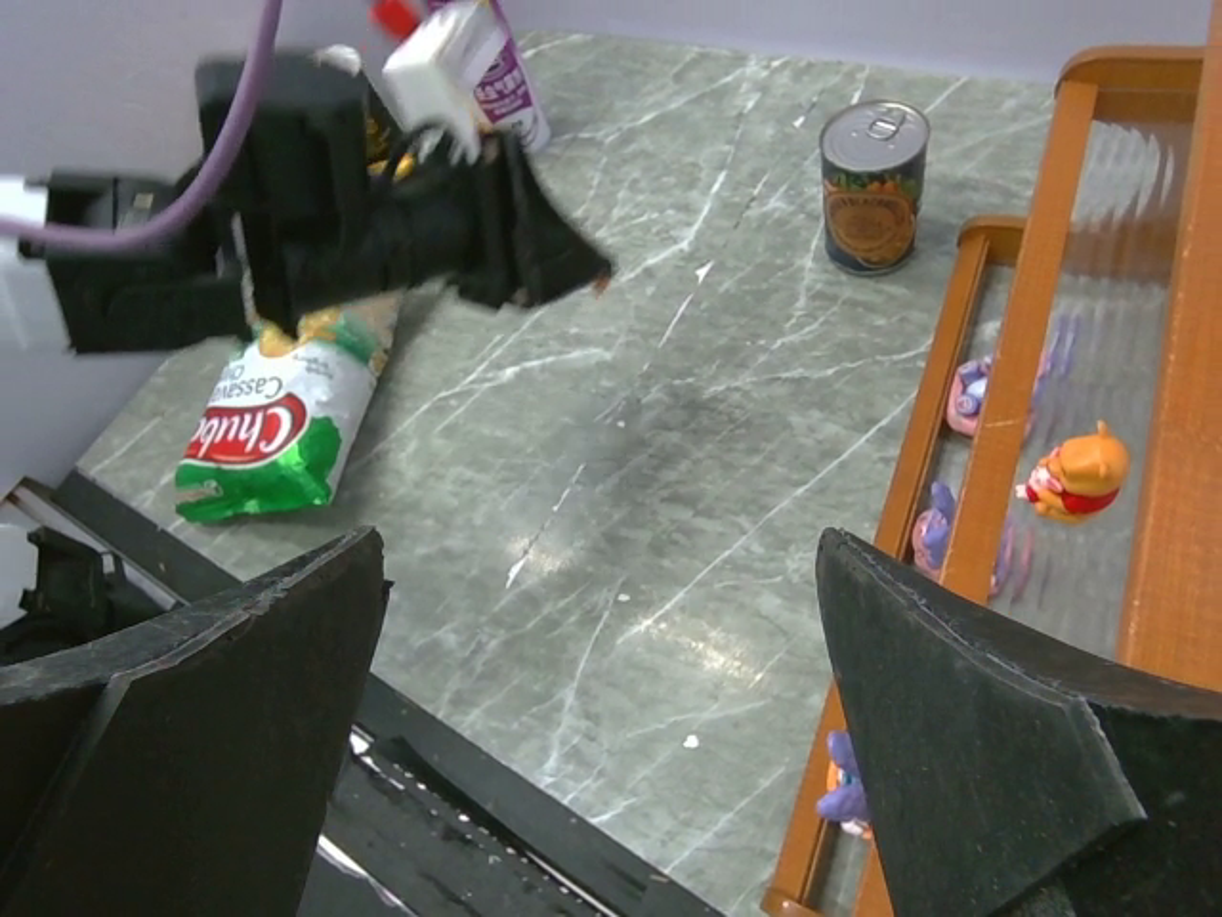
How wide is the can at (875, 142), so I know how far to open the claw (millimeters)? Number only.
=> 70
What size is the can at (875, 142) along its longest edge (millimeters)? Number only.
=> 125
